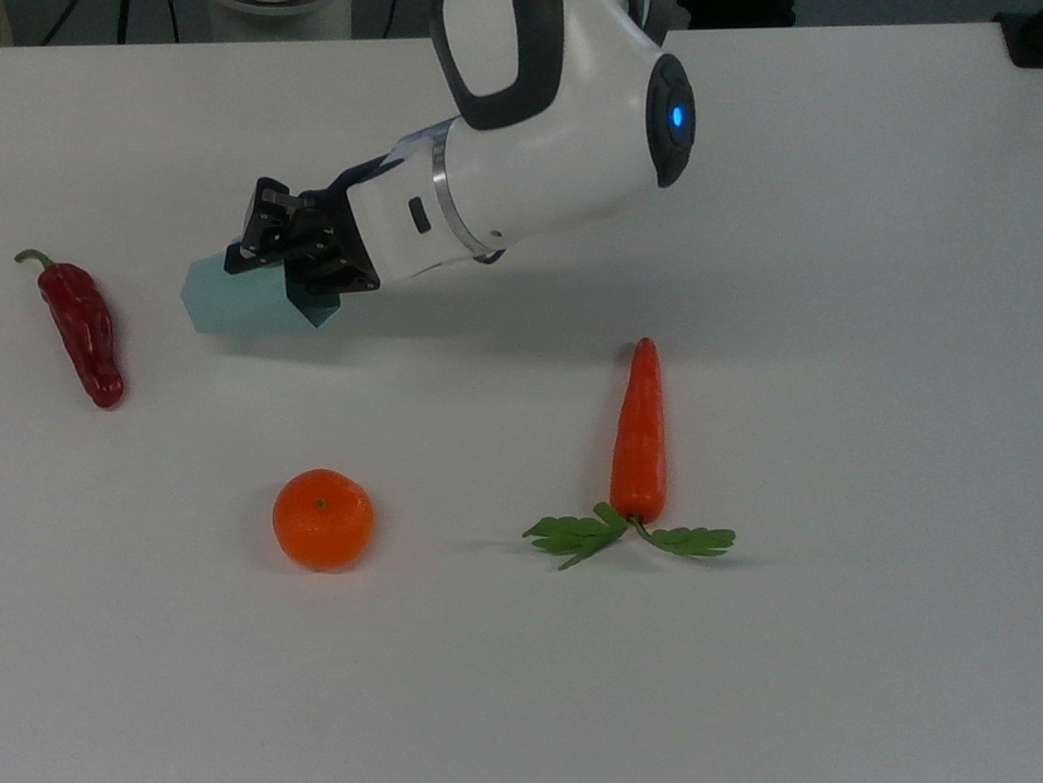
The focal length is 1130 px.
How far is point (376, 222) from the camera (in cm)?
66.7
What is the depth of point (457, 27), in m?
0.64
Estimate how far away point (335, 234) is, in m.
0.75
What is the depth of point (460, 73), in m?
0.64
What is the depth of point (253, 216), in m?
0.77
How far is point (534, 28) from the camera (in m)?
0.62
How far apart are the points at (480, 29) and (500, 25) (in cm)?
1.3
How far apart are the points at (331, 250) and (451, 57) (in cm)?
19.1
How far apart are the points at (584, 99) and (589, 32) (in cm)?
3.6
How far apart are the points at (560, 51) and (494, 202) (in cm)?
9.4
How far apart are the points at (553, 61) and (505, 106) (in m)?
0.04
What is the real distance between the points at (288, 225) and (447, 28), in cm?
19.2
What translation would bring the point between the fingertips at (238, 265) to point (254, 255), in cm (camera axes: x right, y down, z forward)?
1.7, 0.0, -4.2
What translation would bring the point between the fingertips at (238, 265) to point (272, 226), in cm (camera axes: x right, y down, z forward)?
3.0, -2.1, -4.6
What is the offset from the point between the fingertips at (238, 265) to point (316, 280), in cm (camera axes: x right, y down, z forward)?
6.1, 1.4, -1.8
